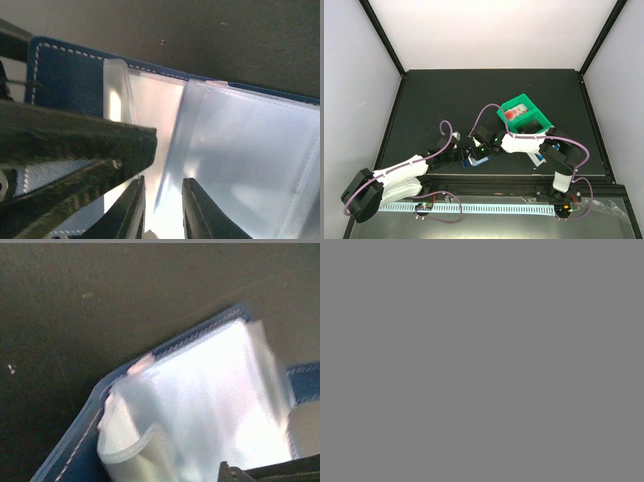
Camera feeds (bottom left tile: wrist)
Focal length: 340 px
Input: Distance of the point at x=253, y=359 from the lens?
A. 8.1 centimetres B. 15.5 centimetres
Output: B. 15.5 centimetres
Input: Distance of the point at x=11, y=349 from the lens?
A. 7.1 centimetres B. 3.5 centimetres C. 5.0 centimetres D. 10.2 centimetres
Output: D. 10.2 centimetres
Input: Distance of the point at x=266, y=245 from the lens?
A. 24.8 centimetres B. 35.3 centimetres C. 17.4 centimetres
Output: C. 17.4 centimetres
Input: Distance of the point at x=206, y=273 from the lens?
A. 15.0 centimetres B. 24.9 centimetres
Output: A. 15.0 centimetres
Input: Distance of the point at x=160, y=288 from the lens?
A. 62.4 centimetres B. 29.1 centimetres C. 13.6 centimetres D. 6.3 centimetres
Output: C. 13.6 centimetres
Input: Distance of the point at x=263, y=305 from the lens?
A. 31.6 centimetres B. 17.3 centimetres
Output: B. 17.3 centimetres
